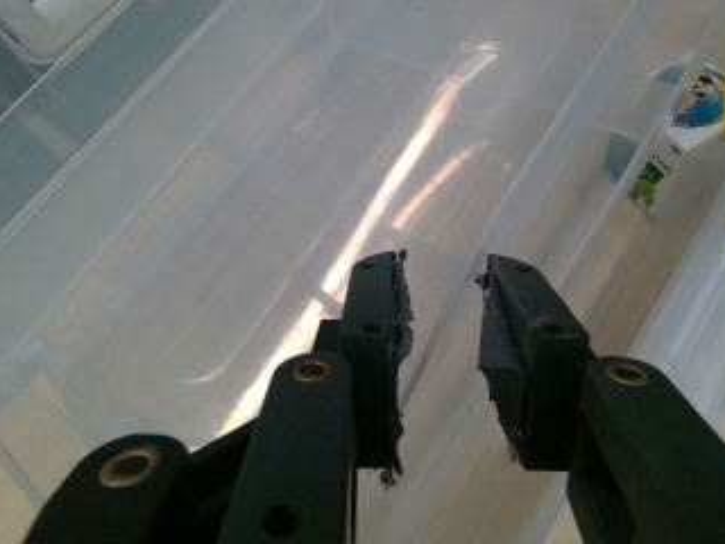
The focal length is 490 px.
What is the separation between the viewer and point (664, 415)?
6.0cm

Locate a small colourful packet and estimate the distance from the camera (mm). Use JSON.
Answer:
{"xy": [703, 103], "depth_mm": 214}

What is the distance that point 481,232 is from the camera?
26.6 cm

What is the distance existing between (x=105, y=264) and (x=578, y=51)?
308 mm

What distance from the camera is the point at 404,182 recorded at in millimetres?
284

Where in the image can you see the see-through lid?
(261,205)

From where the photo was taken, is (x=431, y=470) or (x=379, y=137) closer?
(x=431, y=470)

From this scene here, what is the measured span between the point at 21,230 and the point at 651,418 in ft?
1.188

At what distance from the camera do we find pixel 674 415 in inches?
2.38

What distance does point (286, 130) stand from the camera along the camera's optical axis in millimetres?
310

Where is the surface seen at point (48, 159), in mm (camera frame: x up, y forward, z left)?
(72, 330, 200)

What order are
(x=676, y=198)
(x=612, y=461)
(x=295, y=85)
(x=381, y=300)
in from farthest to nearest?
(x=295, y=85), (x=676, y=198), (x=381, y=300), (x=612, y=461)

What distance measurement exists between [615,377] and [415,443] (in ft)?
0.611

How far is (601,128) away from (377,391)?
257 mm

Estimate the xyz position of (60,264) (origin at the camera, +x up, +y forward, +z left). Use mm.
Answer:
(5, 307, 180)

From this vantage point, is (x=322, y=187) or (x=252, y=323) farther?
(x=322, y=187)

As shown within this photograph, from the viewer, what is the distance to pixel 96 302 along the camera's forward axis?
0.965 ft

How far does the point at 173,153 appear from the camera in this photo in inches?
12.58

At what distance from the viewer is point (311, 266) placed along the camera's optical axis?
273 millimetres
